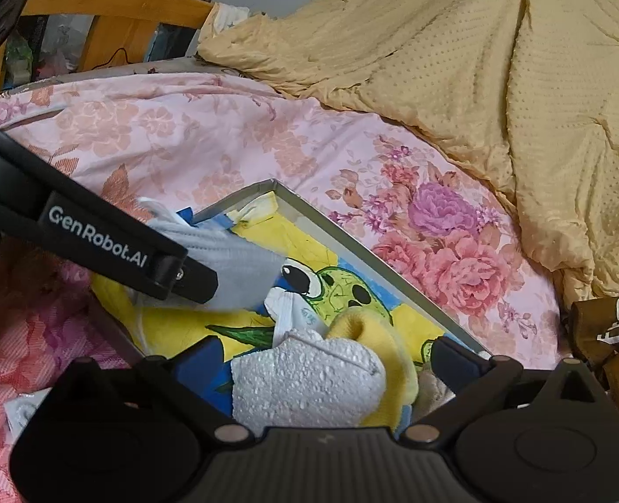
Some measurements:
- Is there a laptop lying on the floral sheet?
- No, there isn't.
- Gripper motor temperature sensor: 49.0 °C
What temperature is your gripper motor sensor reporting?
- The gripper motor sensor reports 49.0 °C.
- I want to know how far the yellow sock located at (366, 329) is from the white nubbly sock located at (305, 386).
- Around 4.6 centimeters.
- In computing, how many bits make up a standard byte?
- Eight bits.
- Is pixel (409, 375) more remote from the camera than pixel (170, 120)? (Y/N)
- N
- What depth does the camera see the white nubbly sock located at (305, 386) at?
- Maybe 16.4 centimeters.
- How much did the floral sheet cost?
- Can't tell from a photo.
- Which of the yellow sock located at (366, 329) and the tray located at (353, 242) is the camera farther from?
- The tray, it's more distant.
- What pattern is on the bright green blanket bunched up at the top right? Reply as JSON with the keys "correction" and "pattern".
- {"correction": "the blanket is tan, not bright green", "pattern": "small dimples"}
